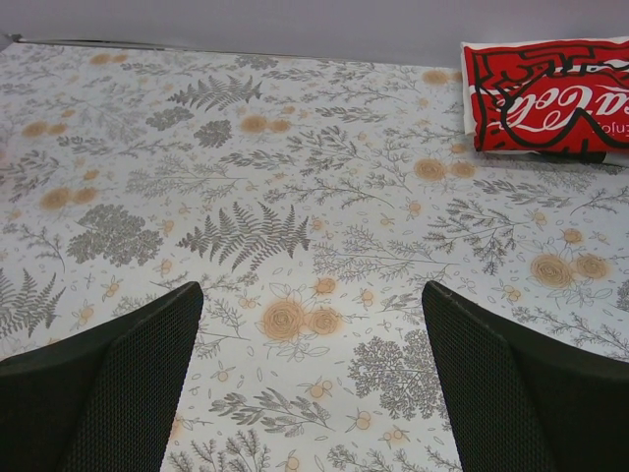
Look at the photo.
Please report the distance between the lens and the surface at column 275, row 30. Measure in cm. 67.3 cm.
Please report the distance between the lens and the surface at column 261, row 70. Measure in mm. Roughly 649 mm.
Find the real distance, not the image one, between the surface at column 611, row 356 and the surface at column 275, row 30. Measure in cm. It comes to 66.6 cm.
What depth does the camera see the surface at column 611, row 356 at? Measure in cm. It's roughly 34.0 cm from the lens.
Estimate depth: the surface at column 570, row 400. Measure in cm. Roughly 6.3 cm.
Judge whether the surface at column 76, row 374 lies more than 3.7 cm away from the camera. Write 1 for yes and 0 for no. 1
